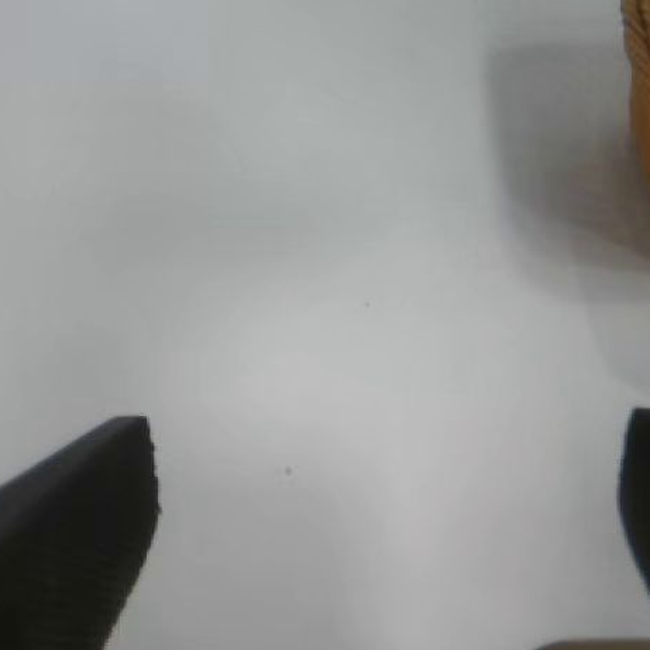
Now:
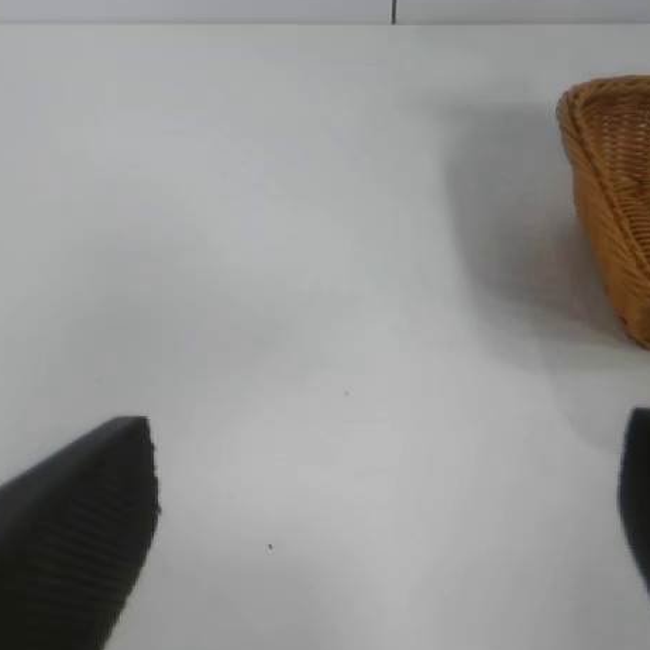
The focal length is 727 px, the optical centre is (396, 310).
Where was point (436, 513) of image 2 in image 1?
[457, 446]
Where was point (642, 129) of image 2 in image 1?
out of view
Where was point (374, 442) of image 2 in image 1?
[395, 366]
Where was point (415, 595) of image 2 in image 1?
[431, 529]
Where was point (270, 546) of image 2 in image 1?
[287, 469]
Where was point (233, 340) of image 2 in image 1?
[249, 248]
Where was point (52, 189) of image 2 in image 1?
[56, 67]
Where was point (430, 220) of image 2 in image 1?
[467, 122]
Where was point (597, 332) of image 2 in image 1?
[641, 257]
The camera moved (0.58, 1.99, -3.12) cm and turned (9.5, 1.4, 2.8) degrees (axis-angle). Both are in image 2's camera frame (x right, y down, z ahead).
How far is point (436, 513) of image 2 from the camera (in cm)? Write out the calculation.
In image 1: (457, 446)
Lens distortion: small
Corrected for the turn = (457, 446) rotated by (-9.5, -1.4, -2.8) degrees = (451, 573)
Shift in y = 573 - 513 = 60 px
Pixels from centre = 573 - 310 = 263 px
Depth = (focal length * move down - pixels from centre * move ahead) / shift = (727 * 1.99 - 263 * (-3.12)) / 60 = (1446.73 - (-820.56)) / 60 = 2267.29 / 60 = 37.8 cm
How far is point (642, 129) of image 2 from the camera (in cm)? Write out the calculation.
In image 1: out of view, so can't triangulate
Depth by eye: about 50.4 cm
